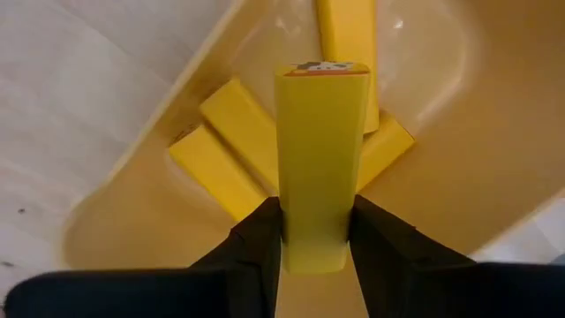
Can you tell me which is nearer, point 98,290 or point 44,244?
point 98,290

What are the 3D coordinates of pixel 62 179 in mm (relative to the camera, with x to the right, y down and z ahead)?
(-132, 11, 168)

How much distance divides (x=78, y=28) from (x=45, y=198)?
4.16 inches

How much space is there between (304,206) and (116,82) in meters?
0.12

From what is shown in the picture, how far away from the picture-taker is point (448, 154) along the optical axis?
15.8cm

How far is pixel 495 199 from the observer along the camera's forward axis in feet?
0.42

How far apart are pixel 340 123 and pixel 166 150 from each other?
12.5 cm

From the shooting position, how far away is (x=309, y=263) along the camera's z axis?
0.10 meters

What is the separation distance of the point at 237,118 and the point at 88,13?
84mm

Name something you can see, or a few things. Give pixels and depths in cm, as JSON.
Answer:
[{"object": "yellow block", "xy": [320, 163], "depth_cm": 7.8}]

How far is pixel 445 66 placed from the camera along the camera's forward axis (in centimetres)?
15.8

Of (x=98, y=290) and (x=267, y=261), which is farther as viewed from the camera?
(x=267, y=261)

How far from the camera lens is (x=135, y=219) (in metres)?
0.16

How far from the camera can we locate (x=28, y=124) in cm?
15.1

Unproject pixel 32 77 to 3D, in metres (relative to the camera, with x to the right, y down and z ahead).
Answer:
(-0.125, -0.042, 0.140)

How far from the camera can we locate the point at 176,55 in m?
0.14

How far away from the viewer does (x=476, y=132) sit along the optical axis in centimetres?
15.1

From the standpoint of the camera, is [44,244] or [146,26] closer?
[146,26]
